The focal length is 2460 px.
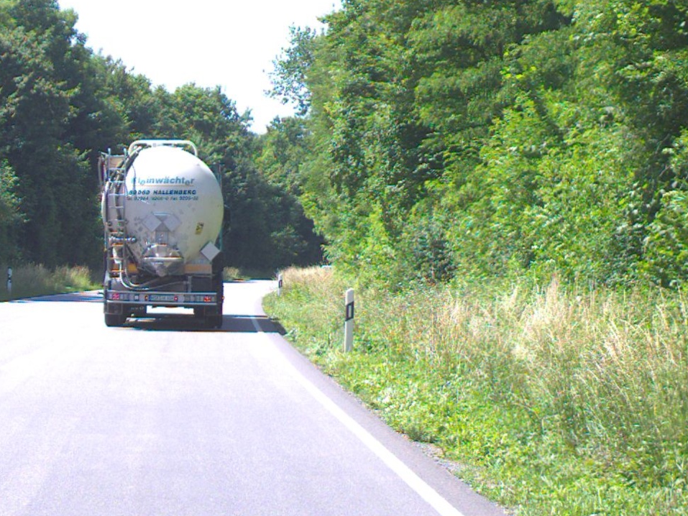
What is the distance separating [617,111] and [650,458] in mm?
23407

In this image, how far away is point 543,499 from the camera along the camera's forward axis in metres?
15.6

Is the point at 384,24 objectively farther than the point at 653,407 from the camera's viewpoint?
Yes

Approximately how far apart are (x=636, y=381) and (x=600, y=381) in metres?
0.56

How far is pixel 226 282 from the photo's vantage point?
49.6 m

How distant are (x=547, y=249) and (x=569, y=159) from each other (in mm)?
5700

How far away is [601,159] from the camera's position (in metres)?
37.8

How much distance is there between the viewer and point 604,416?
1839cm

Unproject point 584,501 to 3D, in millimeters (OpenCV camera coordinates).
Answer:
(1492, 1501, 15382)

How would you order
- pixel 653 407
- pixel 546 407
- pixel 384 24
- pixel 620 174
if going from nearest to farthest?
pixel 653 407, pixel 546 407, pixel 620 174, pixel 384 24

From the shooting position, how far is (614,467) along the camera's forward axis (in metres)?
16.5

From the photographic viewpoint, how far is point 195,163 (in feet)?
162

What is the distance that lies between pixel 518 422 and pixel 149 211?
28.9 metres

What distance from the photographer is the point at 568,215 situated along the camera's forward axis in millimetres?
38689

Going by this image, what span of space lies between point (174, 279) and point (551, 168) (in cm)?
1074

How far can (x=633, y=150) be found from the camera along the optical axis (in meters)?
36.8

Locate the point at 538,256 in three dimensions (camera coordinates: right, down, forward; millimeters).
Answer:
(3416, -19, 43603)

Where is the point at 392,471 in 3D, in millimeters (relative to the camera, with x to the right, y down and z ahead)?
(349, 1507, 17494)

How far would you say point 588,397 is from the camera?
18477 mm

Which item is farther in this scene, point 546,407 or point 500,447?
point 546,407

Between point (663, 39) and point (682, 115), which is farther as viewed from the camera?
point (682, 115)

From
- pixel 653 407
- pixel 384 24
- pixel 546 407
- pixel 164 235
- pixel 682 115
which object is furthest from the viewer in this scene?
pixel 384 24

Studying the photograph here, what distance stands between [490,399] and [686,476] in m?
8.02
